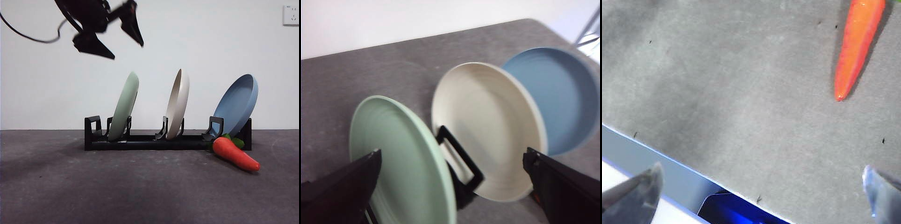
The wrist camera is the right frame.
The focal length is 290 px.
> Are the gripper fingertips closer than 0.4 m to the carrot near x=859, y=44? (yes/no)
Yes
